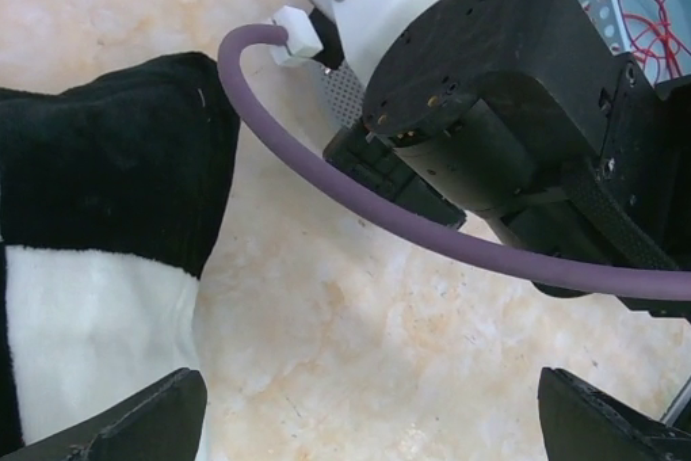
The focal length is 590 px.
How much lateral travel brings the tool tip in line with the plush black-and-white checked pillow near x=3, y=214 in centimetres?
Left: 12.5 cm.
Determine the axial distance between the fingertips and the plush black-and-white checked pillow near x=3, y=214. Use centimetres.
7.0 cm.
